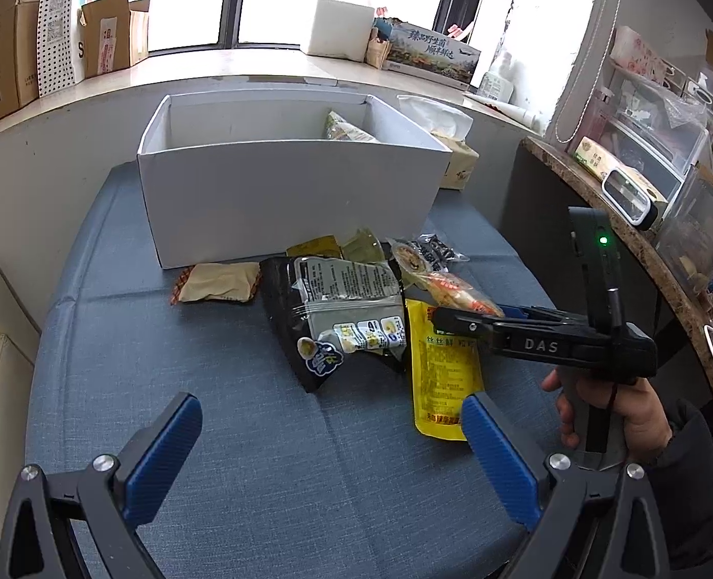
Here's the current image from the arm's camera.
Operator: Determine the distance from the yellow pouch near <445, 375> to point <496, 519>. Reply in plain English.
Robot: The actual distance between the yellow pouch near <445, 375> and point <496, 519> is close to 12.6 cm.
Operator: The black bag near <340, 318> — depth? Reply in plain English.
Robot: Relative to the camera, the black bag near <340, 318> sits at a depth of 22.1 cm.
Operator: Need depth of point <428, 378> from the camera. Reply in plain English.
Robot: Measured from the camera, point <428, 378> is 22.4 cm away.
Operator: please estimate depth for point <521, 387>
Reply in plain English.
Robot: The scene depth at point <521, 387> is 26.0 cm.
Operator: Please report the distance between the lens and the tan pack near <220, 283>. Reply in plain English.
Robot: The z-distance from the camera to the tan pack near <220, 283> is 23.3 cm.
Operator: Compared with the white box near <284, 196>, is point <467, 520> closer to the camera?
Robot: yep
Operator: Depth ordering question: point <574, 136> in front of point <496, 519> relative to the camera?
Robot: nope
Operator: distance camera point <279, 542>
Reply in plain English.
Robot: Point <279, 542> has a depth from the camera of 14.0 cm.
